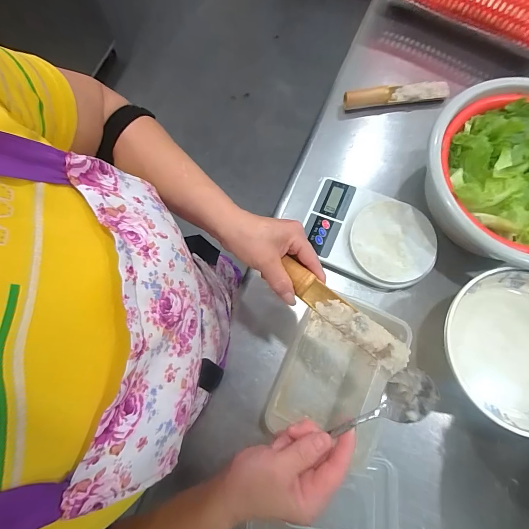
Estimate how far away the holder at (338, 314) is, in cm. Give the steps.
Opposite edges: (282, 263), (407, 364)
Physical size ≈ 17.6 cm
Apparent size = √((407 - 282)² + (364 - 263)²) = 161 px
Focal length ≈ 310 px
Depth = focal length · physical size / apparent size = 310 · 17.6 / 161 = 33.9 cm
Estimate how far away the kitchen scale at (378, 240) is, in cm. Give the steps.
Opposite edges: (306, 215), (435, 261)
Physical size ≈ 22.9 cm
Apparent size = √((435 - 306)² + (261 - 215)²) = 137 px
Depth = focal length · physical size / apparent size = 310 · 22.9 / 137 = 51.8 cm
